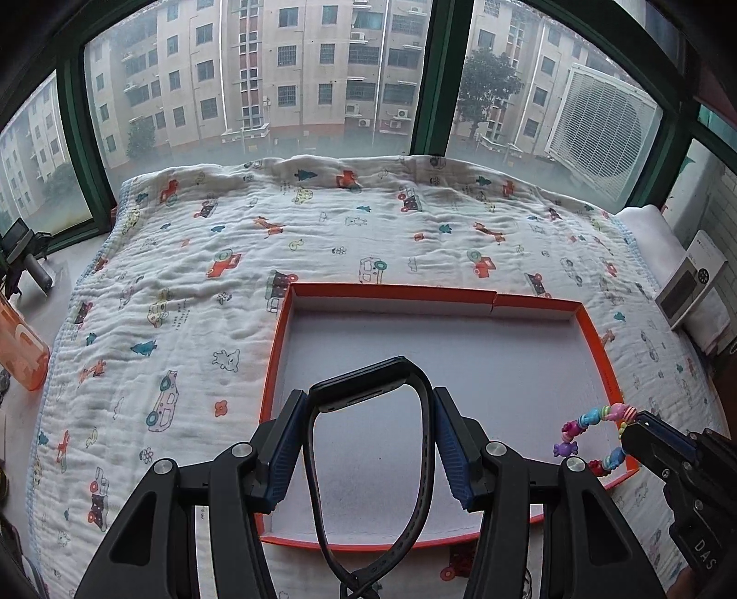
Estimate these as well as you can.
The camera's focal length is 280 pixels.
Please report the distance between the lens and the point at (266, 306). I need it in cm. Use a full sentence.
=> The distance from the camera to the point at (266, 306) is 24.5 centimetres.
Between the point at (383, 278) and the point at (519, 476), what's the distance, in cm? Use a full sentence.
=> The distance from the point at (383, 278) to the point at (519, 476) is 23.2 centimetres.
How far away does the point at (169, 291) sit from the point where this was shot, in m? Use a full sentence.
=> The camera sees the point at (169, 291) at a depth of 0.243 metres.
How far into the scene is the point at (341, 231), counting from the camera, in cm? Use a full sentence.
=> Along the camera's viewing axis, the point at (341, 231) is 31.5 centimetres out.
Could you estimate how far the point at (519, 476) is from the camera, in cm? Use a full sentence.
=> The estimated depth of the point at (519, 476) from the camera is 6.4 centimetres.
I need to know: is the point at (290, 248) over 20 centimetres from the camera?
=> yes
